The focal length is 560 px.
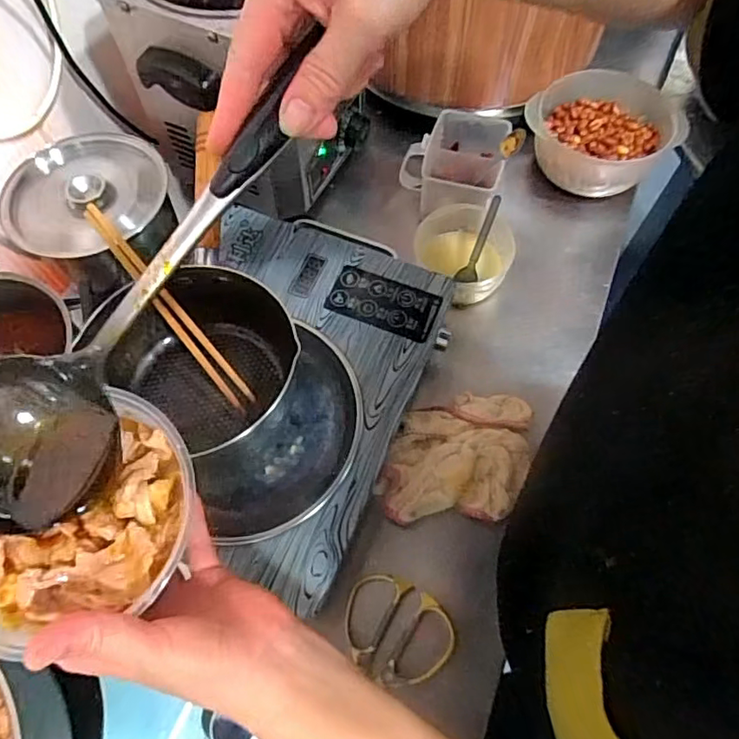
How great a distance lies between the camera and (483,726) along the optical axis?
0.45 meters

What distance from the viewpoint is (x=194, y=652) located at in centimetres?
27.6

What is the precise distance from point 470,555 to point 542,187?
481 mm

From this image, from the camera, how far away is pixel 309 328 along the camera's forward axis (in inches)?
22.20

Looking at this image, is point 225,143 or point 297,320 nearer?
point 225,143

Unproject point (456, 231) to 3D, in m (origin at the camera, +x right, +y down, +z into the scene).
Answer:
(0.105, -0.167, 0.671)

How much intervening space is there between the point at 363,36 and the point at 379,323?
34.9 centimetres

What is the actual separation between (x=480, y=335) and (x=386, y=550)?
265 mm

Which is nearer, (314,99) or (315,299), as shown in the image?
(314,99)

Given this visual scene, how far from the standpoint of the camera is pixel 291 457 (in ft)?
1.66

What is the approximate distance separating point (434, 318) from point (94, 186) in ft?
1.31

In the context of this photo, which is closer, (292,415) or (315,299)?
(292,415)

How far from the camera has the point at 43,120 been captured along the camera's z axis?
0.63 meters

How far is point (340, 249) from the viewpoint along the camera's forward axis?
608mm

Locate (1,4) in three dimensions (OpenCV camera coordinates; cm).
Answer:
(-37.8, -37.4, 57.0)

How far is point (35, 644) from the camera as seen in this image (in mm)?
244

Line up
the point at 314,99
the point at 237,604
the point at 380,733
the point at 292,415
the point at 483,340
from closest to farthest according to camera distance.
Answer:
the point at 314,99, the point at 380,733, the point at 237,604, the point at 292,415, the point at 483,340

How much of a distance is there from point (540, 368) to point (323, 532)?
305mm

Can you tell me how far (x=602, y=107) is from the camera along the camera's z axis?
28.36 inches

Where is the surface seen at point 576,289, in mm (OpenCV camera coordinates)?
(244, -94, 655)

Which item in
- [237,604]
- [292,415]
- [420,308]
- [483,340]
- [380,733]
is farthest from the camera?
[483,340]

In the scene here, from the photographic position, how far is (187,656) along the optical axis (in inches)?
10.78

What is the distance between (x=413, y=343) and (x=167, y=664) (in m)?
0.36
